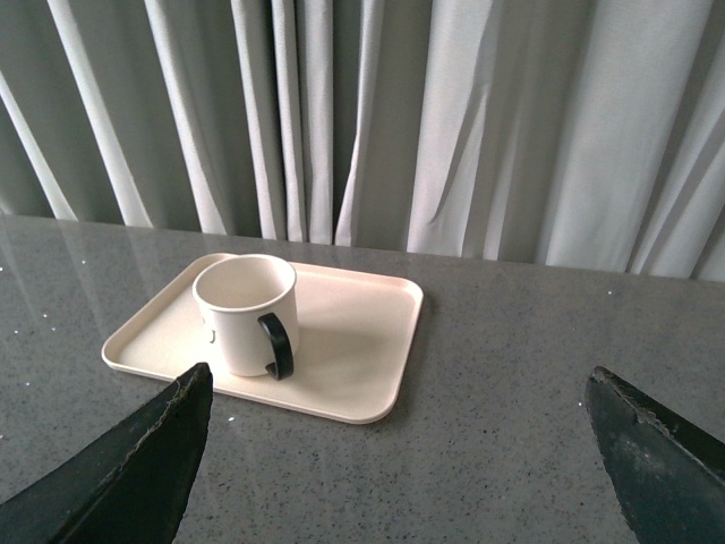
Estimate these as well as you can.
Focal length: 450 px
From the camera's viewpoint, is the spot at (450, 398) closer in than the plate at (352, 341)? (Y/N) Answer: Y.
